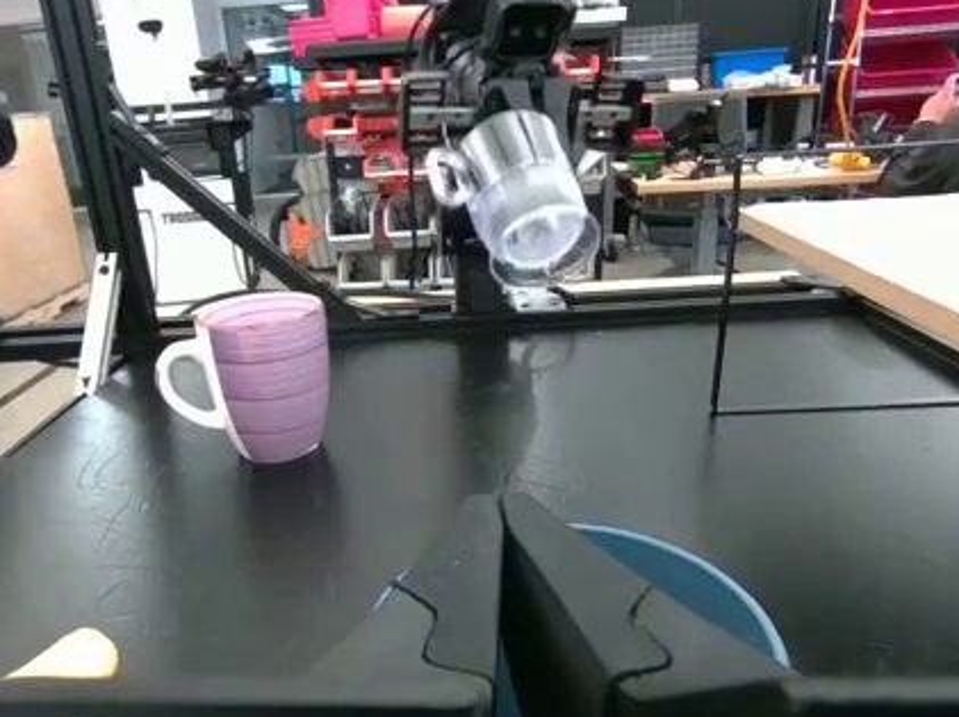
**Question:** To slide the blue cup to the horizontal centre of the photo, which way should it move, right or left?
**Answer:** left

**Question:** With only the camera's flash as light, would the blue cup receive more flash light than the mug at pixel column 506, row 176?
**Answer:** yes

**Question:** Which side of the blue cup would you tap to send it toward the middle of the picture, left or right?
**Answer:** right

**Question:** Working up from the photo's lower edge, would the mug be met sooner than the blue cup?
**Answer:** no

